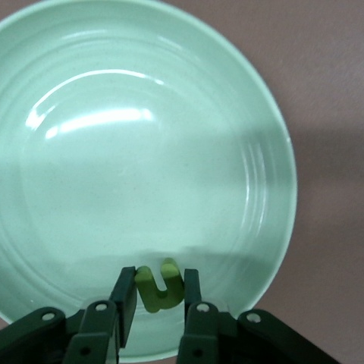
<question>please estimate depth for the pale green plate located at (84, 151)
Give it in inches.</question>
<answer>The pale green plate located at (84, 151) sits about 6.8 in away.</answer>
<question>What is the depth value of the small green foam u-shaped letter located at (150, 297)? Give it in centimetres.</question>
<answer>Roughly 14.7 cm.</answer>
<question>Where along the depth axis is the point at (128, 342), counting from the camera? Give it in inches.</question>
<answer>Estimated at 7.1 in.</answer>
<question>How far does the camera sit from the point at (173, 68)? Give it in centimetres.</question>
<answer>Somewhere near 15.9 cm.</answer>
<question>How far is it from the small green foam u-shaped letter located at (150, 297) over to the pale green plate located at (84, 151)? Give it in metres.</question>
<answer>My estimate is 0.091 m.</answer>
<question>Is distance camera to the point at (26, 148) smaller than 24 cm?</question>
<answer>Yes</answer>
